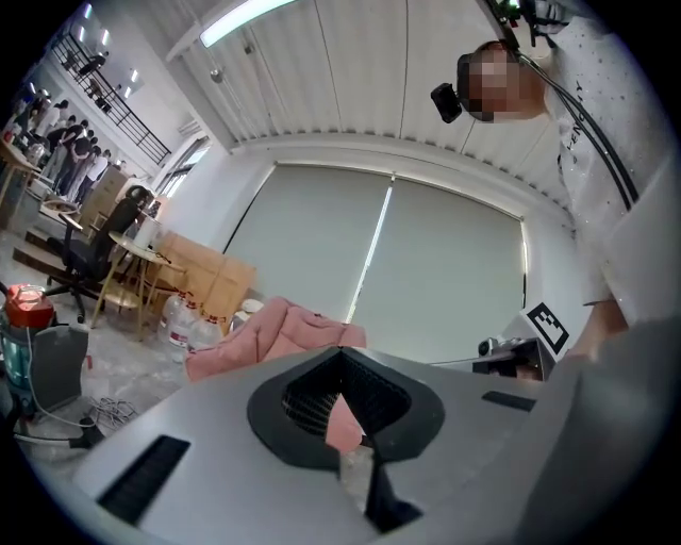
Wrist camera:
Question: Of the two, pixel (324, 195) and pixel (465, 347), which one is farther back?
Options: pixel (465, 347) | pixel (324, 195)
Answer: pixel (324, 195)

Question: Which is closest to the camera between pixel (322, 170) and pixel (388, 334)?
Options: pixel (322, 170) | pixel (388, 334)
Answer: pixel (388, 334)

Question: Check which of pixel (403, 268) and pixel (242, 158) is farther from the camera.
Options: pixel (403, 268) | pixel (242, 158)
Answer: pixel (242, 158)

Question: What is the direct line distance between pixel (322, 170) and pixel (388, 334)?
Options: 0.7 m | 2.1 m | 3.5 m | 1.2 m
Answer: 2.1 m

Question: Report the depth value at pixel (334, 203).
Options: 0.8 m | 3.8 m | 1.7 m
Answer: 1.7 m

